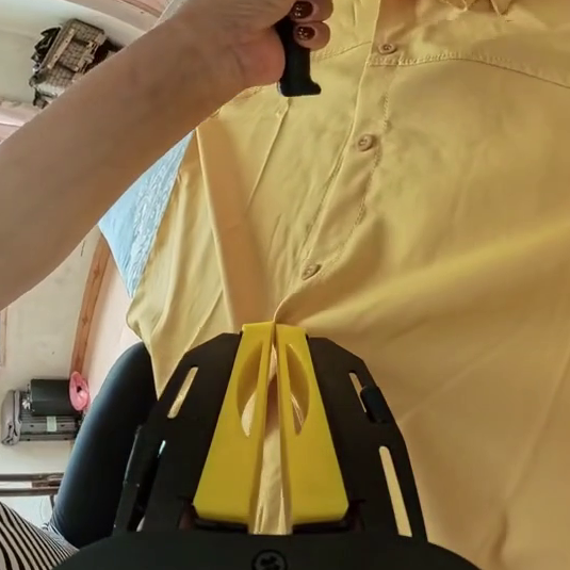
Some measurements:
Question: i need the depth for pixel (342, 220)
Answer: approximately 9.2 inches

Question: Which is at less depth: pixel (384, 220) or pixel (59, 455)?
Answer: pixel (384, 220)

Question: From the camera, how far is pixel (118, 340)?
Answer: approximately 99.2 inches

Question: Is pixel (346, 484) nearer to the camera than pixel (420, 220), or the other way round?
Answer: pixel (346, 484)

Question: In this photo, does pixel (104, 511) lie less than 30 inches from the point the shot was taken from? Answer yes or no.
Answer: yes

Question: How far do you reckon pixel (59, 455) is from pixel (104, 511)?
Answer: approximately 154.5 inches

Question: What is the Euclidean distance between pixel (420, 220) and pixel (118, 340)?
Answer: approximately 114.5 inches

